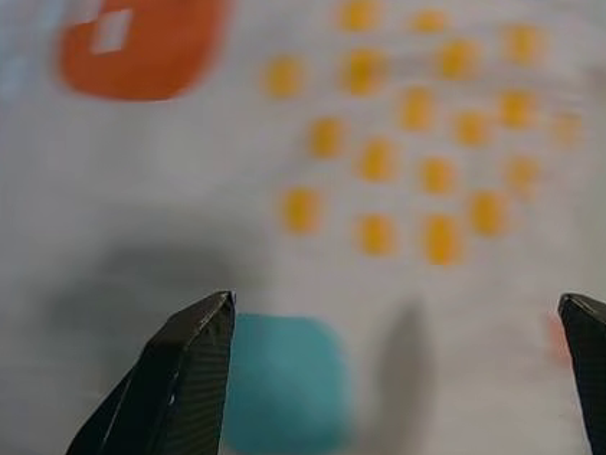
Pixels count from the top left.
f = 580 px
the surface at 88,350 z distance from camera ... 202 millimetres.
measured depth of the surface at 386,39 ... 201 millimetres.
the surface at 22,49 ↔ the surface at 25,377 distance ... 120 millimetres.
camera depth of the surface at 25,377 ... 214 millimetres.
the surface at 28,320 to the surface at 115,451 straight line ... 153 millimetres.
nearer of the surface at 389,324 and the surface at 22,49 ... The surface at 389,324.
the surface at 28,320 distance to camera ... 208 millimetres.
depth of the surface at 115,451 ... 73 millimetres.
